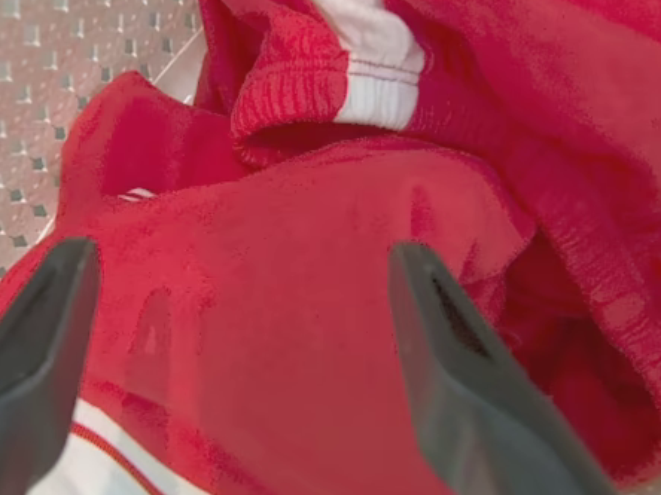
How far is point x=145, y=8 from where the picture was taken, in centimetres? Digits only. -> 21.0
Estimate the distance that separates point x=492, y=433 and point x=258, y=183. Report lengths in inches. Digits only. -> 5.0
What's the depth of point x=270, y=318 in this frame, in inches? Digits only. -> 7.0
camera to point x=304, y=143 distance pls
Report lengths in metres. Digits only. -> 0.216
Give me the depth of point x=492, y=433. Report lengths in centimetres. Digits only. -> 7.7
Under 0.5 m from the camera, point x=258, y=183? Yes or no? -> yes
